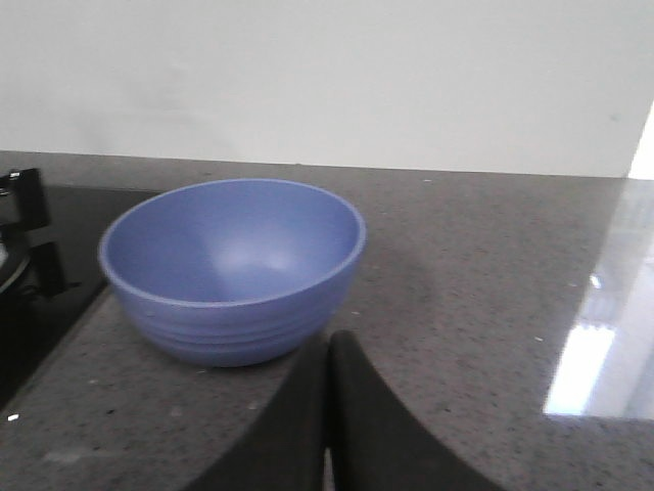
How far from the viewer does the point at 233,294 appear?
34.6 centimetres

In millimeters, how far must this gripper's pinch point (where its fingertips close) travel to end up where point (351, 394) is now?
32

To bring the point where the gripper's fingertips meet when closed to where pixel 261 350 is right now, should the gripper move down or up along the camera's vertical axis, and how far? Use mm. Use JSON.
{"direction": "down", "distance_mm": 26}

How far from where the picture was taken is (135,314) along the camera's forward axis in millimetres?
245

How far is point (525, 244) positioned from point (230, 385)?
280 mm

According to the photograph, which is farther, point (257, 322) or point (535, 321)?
point (535, 321)

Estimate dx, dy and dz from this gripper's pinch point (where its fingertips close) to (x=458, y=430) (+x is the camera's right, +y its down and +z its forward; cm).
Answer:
(6.5, 6.9, 14.4)

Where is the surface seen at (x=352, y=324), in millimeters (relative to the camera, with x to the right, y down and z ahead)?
(14, 60, 333)

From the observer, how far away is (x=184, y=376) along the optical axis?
0.290m

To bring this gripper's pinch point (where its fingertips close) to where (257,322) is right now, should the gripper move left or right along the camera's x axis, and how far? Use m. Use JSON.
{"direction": "left", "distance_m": 0.035}

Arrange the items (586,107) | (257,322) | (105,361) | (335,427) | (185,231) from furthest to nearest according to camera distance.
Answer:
(586,107) > (185,231) > (105,361) > (257,322) > (335,427)

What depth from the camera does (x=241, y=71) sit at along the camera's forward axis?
0.551 meters

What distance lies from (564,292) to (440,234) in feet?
0.370

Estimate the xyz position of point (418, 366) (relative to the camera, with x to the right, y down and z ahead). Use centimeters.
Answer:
(5.2, 7.9, 30.0)

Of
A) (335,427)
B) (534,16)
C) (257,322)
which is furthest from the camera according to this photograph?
(534,16)

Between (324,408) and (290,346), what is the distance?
0.614ft

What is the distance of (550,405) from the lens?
278 mm

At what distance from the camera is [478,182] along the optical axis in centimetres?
54.3

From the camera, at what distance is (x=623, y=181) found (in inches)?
21.72

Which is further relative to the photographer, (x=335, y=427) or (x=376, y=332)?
(x=376, y=332)

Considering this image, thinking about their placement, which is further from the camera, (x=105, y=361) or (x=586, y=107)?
(x=586, y=107)

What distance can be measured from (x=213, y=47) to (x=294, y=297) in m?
0.397

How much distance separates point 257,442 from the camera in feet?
0.236

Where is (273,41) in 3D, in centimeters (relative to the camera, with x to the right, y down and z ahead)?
(-6.1, -20.5, 53.5)

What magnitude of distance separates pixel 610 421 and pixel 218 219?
0.268 meters

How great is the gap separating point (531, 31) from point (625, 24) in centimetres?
9.3

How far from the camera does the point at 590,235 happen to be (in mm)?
451
